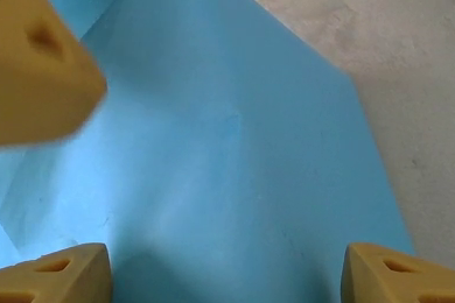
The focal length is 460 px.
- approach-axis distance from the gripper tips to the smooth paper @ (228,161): 0.7 inches
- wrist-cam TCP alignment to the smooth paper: left by 0.0 inches / up by 0.5 inches
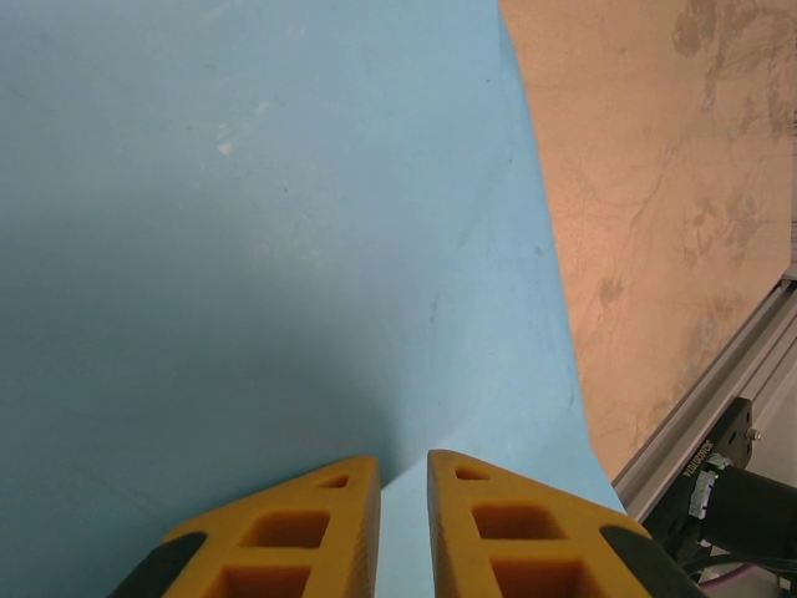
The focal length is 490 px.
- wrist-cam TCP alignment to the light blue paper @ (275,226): left by 0.7 inches / up by 2.0 inches
